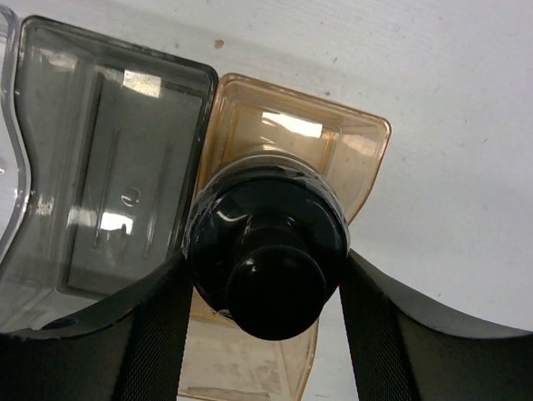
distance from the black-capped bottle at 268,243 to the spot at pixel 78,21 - 18.6cm
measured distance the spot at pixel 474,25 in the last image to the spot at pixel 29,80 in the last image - 24.4cm
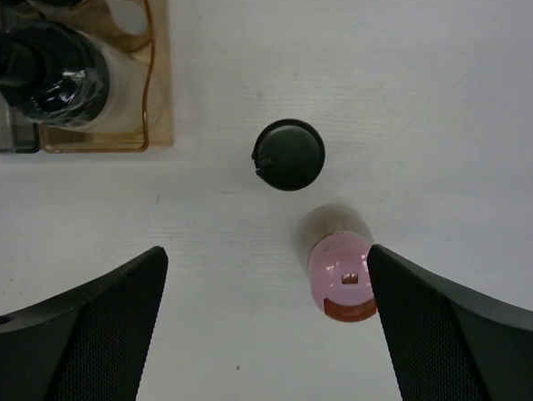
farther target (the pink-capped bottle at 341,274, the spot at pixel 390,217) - the spot at pixel 390,217
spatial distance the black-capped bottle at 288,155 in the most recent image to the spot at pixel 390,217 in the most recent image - 14.6cm
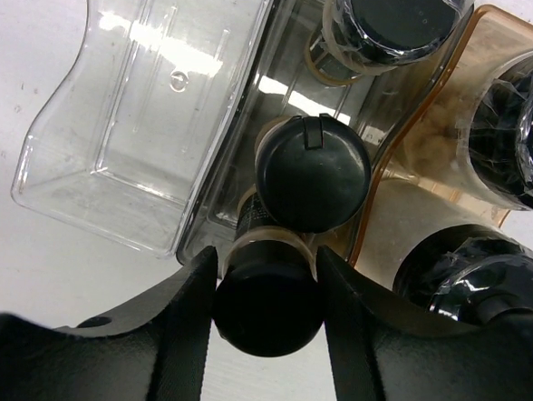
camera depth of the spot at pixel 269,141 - 12.1cm
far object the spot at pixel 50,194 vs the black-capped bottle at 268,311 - the spot at pixel 50,194
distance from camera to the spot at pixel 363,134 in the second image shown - 29.9cm
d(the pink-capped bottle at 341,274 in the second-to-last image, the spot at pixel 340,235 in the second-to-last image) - 2.8cm
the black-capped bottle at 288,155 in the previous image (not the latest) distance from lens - 20.2cm
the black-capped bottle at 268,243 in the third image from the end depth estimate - 9.7cm
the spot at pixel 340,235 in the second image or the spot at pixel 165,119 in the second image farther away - the spot at pixel 165,119 in the second image
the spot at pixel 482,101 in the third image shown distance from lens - 13.3cm
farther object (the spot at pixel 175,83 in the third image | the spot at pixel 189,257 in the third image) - the spot at pixel 175,83 in the third image
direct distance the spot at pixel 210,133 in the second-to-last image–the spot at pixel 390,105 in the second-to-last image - 15.4cm
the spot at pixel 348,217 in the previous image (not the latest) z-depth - 30.8cm
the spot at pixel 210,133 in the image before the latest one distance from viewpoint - 30.9cm
